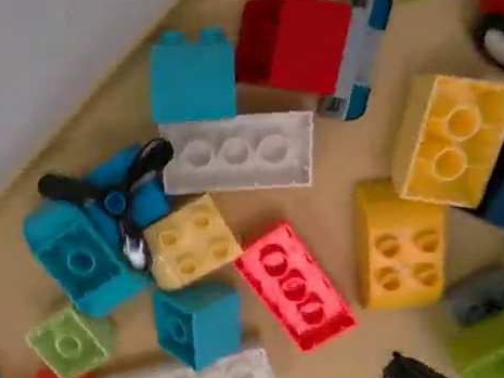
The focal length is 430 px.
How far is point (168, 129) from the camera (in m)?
0.181
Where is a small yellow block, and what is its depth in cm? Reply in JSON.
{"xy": [191, 243], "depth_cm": 19.2}
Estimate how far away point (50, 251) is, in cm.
19.9
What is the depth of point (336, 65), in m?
0.161
